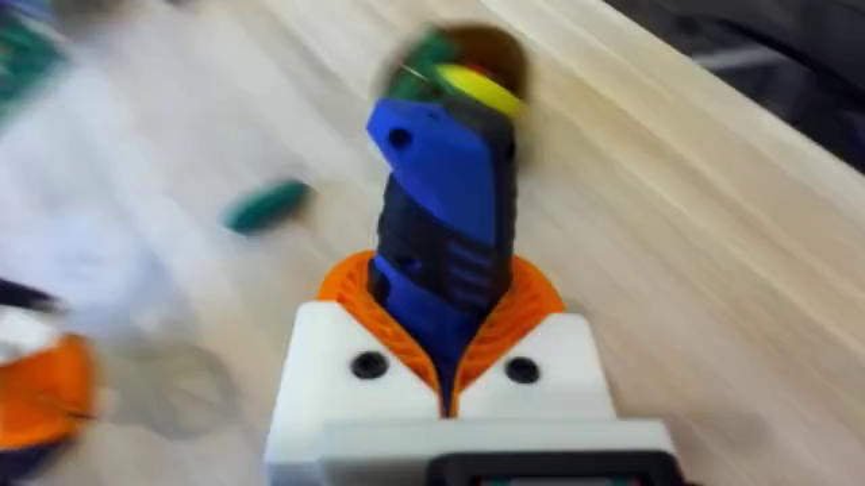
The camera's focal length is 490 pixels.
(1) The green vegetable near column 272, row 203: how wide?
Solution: Approximately 1.4 in
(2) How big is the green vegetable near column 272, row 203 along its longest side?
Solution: Approximately 3.6 in
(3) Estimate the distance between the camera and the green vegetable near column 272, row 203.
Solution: Approximately 20.0 in
